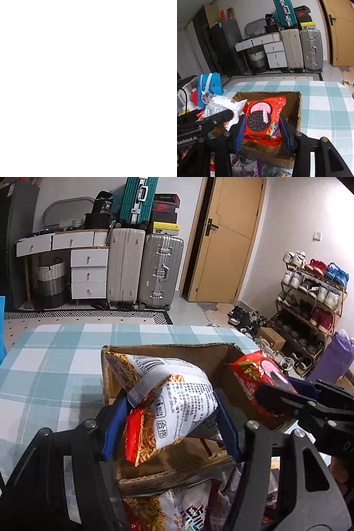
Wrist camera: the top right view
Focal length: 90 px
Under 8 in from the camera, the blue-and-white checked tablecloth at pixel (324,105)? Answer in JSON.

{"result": false}

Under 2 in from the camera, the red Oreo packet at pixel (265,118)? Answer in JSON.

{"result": false}

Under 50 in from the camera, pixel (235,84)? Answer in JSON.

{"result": true}

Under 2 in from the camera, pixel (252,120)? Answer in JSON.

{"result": false}

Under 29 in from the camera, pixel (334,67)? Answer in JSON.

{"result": false}

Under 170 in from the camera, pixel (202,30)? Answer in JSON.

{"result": true}

